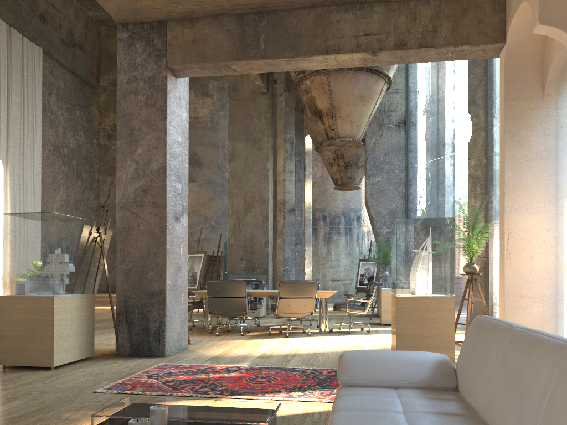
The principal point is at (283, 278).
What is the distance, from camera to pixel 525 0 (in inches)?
174

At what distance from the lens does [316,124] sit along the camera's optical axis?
9922 millimetres

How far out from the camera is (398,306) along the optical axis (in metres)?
5.14

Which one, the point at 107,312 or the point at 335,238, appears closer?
the point at 107,312

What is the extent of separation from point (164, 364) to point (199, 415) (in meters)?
2.85

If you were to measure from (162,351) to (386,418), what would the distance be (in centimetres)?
413

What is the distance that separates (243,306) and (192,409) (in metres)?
5.27

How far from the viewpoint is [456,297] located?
87.7ft

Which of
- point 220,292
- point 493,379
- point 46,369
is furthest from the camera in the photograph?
point 220,292

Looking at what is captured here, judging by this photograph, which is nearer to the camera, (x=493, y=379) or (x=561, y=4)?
(x=493, y=379)

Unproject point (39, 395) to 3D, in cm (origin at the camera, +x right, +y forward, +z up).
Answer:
(-187, 372, -90)

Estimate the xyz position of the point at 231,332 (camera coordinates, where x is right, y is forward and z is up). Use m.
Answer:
(-0.89, 8.25, -0.92)

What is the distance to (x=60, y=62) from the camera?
17539 mm

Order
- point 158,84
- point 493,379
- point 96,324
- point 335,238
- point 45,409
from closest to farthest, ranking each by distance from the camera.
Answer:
point 493,379 → point 45,409 → point 158,84 → point 96,324 → point 335,238

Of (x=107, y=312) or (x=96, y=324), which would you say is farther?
(x=107, y=312)

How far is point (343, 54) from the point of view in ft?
17.2

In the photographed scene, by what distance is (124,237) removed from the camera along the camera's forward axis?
5618 mm

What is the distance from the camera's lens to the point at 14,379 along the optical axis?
14.1 ft

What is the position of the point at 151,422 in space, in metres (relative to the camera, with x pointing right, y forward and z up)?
(-0.51, 1.87, -0.56)

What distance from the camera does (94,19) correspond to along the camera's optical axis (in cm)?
1993

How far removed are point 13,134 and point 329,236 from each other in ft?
36.4

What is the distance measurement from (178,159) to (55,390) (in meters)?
3.14

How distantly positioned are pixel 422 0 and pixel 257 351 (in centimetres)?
432
